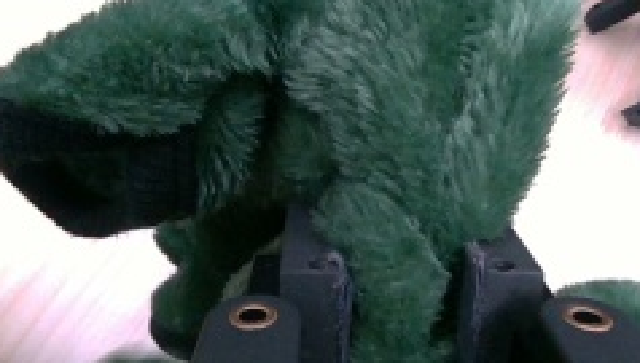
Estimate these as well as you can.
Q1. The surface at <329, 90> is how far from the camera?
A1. 84 mm

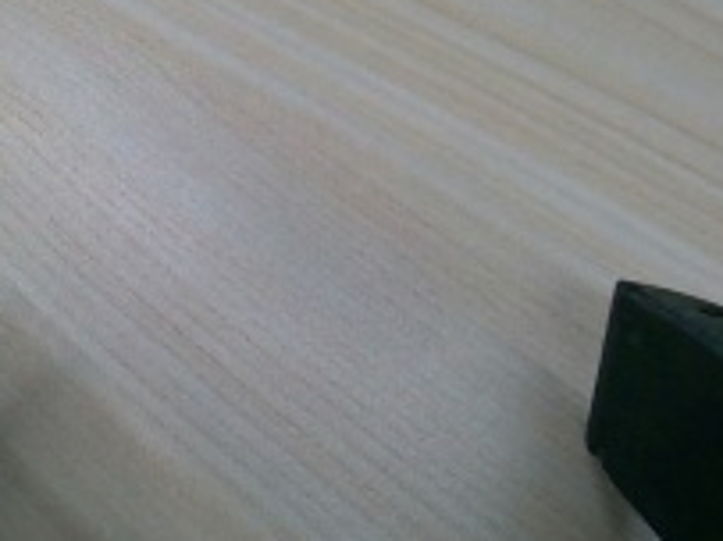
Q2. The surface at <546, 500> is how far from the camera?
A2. 106 mm

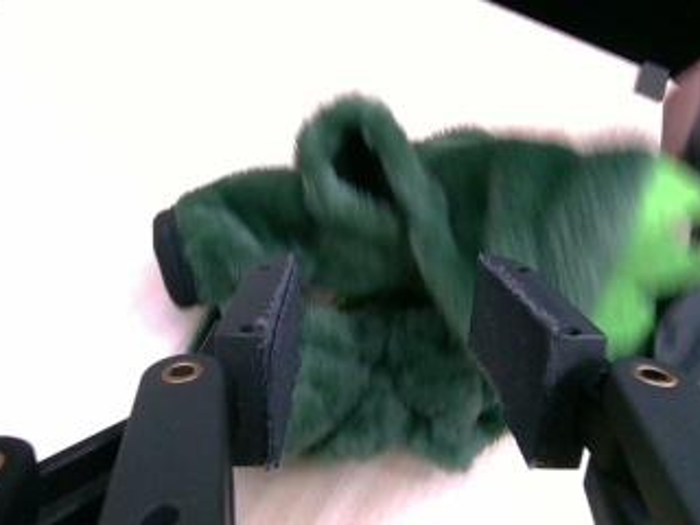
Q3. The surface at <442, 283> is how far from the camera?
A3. 141 mm

